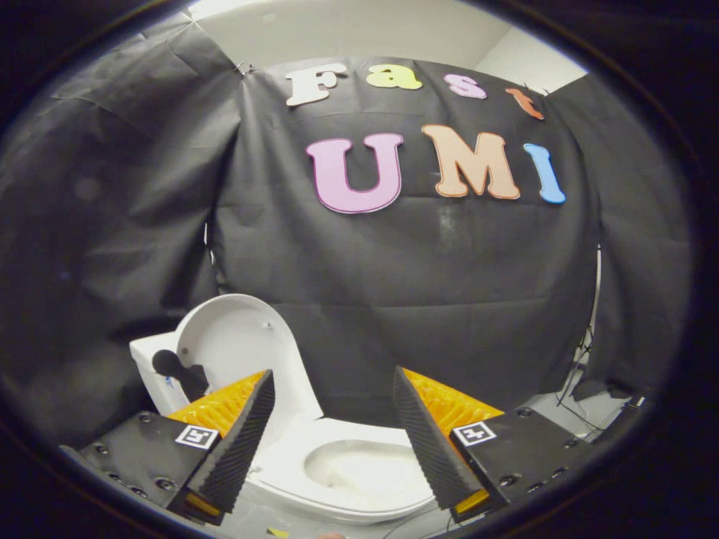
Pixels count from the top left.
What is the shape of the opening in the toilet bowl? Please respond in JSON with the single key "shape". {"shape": "oval"}
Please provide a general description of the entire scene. A fisheye view shows a two-jaw gripper with black and orange fingers in front of a white toilet whose lid is raised. Black fabric covers the walls behind it, and colourful letters spelling "Fast UMI" are attached to the fabric. Some loose cables are visible towards the right.
How far back from the lens is the white tank @ (149, 374) in centimetres? 25.6 cm
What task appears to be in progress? The gripper appears to be performing a manipulation task involving the toilet, possibly opening or closing its lid.
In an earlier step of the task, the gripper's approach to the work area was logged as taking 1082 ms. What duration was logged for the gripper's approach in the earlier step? The logged duration of the approach was 1082 ms.
